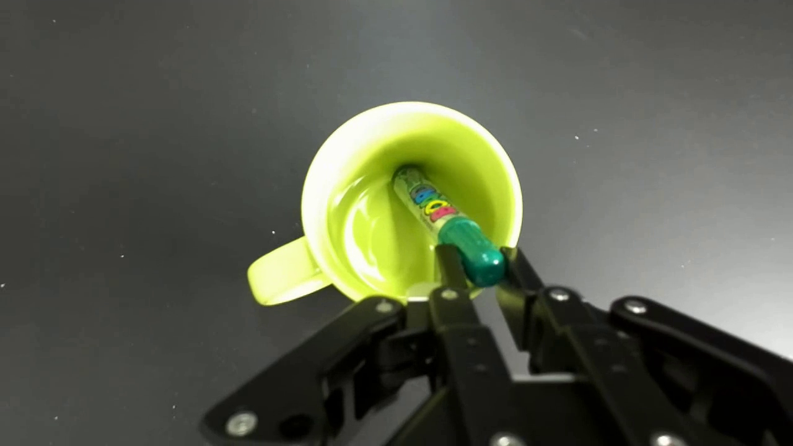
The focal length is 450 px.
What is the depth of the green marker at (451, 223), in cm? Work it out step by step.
True size ≈ 1.5 cm
Endpoints: (435, 238), (463, 213)
Apparent size = sqrt((463 - 435)^2 + (238 - 213)^2) = 38 px
Depth = focal length * true size / apparent size = 450 * 1.5 / 38 = 17.8 cm
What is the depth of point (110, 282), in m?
0.27
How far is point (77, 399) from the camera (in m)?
0.26
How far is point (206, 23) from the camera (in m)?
0.29
